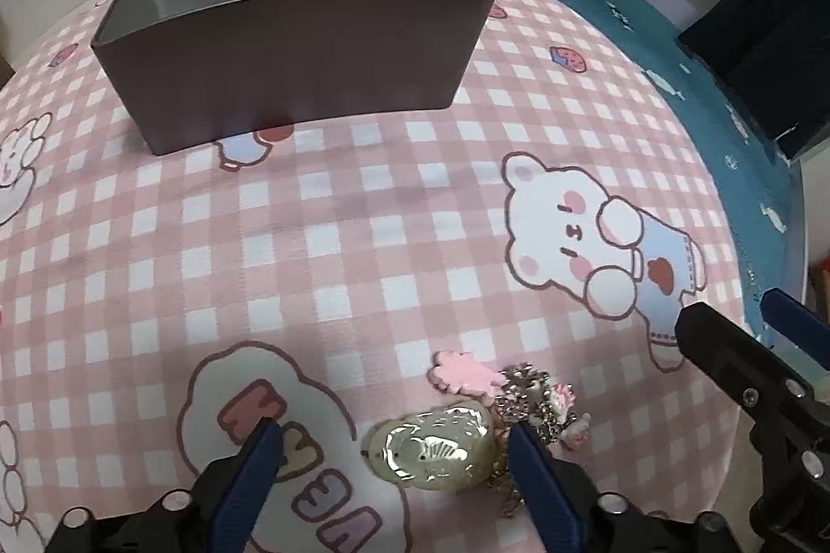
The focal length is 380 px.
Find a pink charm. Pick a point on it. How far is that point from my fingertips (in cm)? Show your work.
Where the fingertips would meet: pixel (394, 427), depth ≈ 13.1 cm
Pink charm: pixel (455, 372), depth ≈ 12.8 cm
Forward = object depth - fingertip depth = 12.8 - 13.1 = -0.3 cm
Right of the fingertips ≈ 2.0 cm
Down from the fingertips ≈ -2.0 cm
Total distance = √(forward² + right² + down²) = √((-0.3)² + 2.0² + (-2.0)²) = 2.8 cm
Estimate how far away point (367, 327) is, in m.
0.131
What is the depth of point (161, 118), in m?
0.112
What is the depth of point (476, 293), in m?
0.139
